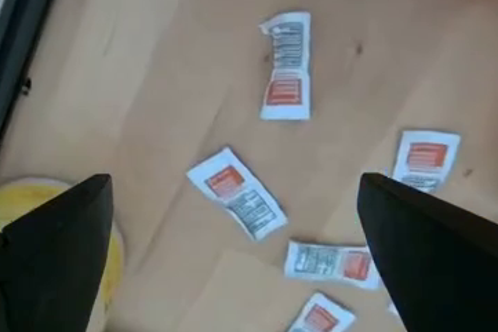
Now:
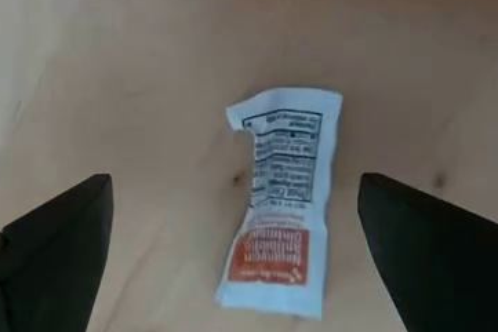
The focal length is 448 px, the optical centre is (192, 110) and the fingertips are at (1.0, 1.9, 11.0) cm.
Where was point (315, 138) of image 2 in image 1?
[300, 34]
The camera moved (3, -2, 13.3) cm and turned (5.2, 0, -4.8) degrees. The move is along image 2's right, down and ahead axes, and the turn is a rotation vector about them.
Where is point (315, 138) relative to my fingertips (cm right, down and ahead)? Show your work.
Same point in image 1: (300, 34)
Lens distortion: small
Without the rotation = (300, 34) rotated by (-5.2, 0, 4.8) degrees = (303, 84)
Shift in y = 84 - 138 = -54 px
Pixels from centre = 84 - 110 = -26 px
Depth = (focal length * move down - pixels from centre * move ahead) / shift = (448 * (-2) - (-26) * 13.3) / (-54) = (-896 - (-345.8)) / (-54) = -550.2 / (-54) = 10.2 cm
Right of the camera = (x - centre x) * depth / focal length = (315 - 192) * 10.2 / 448 = 2.8 cm
Down from the camera = (y - centre y) * depth / focal length = (138 - 110) * 10.2 / 448 = 0.6 cm
From the fingertips = (right, down, depth) - fingertips = (2.8, 0.6, 10.2) - (1.0, 1.9, 11.0) = (1.8, -1.3, -0.8) cm
Would closing now pinch that exact spot? maybe
